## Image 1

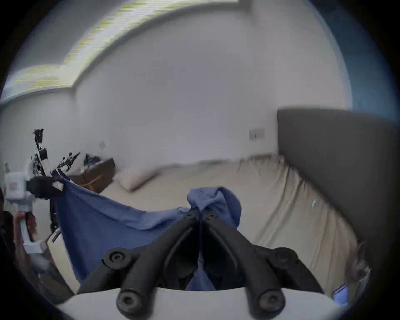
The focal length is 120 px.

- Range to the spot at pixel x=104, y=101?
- About 1.24 m
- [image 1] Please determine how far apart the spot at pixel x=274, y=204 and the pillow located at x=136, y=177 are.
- About 1.15 m
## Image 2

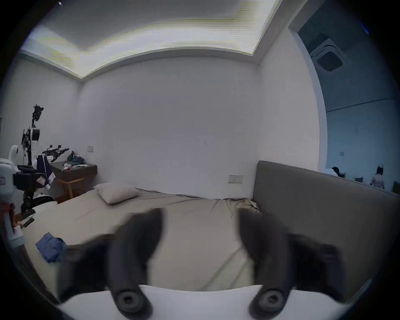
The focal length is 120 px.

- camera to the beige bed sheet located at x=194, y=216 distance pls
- About 0.94 m
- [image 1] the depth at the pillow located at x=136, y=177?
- About 1.03 m
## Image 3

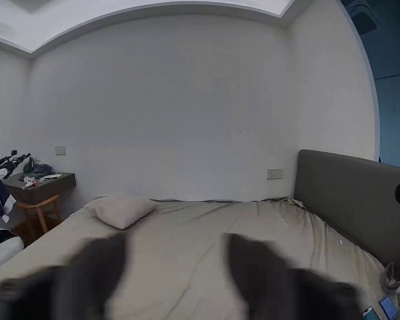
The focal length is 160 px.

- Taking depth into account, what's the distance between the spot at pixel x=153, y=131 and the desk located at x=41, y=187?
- About 1.10 m
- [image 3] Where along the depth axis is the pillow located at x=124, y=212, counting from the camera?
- About 0.86 m
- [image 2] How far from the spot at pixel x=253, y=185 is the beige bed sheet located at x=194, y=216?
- About 0.83 m
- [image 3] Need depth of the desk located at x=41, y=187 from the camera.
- About 0.81 m
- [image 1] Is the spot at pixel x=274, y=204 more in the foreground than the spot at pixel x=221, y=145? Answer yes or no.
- Yes
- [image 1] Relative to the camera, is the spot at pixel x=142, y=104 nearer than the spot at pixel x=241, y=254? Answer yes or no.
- No
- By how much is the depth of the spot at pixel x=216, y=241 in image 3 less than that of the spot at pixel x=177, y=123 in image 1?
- 0.43 m
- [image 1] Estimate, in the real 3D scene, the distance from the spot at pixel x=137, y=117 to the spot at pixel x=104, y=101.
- About 0.73 m
